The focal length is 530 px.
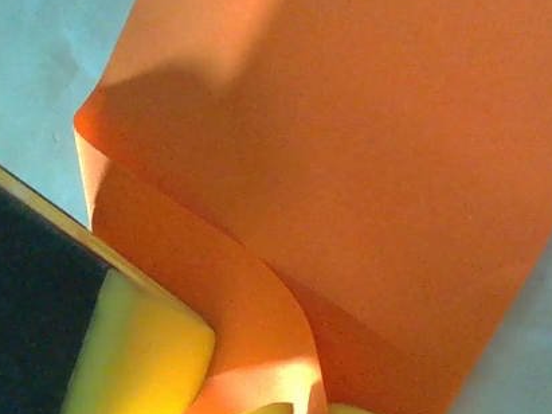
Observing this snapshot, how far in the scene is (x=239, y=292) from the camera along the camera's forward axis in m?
0.101

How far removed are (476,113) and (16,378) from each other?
76 millimetres

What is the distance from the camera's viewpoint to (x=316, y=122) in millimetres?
98

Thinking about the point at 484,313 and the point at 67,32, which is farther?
the point at 67,32

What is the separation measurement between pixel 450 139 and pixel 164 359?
0.191ft

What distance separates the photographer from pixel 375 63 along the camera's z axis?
3.66 inches

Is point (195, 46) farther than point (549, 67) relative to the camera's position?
Yes

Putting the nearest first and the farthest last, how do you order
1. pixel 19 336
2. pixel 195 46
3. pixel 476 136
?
pixel 19 336 < pixel 476 136 < pixel 195 46

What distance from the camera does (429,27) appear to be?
0.292ft

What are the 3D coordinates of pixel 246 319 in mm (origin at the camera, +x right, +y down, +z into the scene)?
(-5, 21, 99)

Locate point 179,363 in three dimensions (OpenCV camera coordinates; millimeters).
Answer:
(-16, 26, 89)

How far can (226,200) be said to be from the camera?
10.5cm

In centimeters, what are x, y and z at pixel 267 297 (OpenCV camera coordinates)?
(-0.1, 1.7, 9.8)

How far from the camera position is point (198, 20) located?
112 millimetres

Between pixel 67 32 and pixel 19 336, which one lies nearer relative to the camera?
pixel 19 336

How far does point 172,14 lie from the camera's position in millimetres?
115

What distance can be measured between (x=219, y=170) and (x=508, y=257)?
0.056 m

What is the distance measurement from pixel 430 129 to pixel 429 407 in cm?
4.6

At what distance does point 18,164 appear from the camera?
0.439 ft

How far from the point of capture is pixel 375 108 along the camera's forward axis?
0.303 ft

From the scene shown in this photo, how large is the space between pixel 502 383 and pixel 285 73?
0.067m

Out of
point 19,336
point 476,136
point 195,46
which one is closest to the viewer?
point 19,336
